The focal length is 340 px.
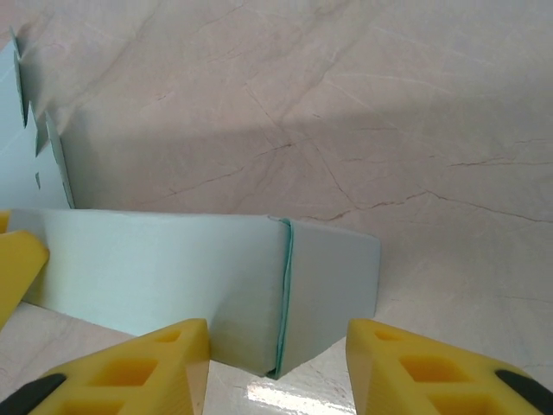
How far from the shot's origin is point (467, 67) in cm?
16.2

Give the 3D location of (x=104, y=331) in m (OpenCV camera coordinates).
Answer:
(-0.135, 0.099, 0.271)

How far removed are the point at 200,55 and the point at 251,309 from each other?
223 mm

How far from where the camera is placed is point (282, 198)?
20.5 cm

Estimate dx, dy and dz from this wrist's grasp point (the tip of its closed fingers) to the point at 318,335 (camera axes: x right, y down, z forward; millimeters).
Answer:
(13, 4, 12)

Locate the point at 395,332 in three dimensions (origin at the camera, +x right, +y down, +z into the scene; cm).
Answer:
(2.9, 2.9, 7.9)

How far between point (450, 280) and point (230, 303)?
114 millimetres

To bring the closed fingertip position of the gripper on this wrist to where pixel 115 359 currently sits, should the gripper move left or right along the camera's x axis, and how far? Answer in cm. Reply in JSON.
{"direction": "left", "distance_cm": 3.4}

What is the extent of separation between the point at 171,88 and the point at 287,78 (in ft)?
0.34

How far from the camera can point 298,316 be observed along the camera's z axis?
92mm

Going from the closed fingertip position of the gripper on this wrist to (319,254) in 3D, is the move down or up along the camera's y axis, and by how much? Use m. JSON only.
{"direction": "up", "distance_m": 0.021}

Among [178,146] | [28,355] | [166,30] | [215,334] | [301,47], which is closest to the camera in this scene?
[215,334]

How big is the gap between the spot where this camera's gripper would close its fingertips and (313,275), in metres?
0.02

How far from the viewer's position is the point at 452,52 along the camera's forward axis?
166mm

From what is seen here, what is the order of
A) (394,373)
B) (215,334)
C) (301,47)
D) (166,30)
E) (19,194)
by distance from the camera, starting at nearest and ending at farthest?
(394,373) → (215,334) → (301,47) → (166,30) → (19,194)

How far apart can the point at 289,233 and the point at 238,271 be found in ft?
0.06

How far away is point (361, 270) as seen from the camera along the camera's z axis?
14.5 centimetres

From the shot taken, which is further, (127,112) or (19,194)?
(19,194)

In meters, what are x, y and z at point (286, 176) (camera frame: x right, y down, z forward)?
(0.008, -0.019, 0.205)

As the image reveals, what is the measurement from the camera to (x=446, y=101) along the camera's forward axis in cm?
16.5

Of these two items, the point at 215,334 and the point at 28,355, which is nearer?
the point at 215,334

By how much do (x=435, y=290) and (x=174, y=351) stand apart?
130mm

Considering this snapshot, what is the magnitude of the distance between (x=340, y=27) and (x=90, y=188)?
9.65 inches

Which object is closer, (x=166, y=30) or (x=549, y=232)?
(x=549, y=232)

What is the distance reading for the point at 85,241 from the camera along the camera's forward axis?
12.7 cm

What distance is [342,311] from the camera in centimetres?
12.4

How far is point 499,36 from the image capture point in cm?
15.7
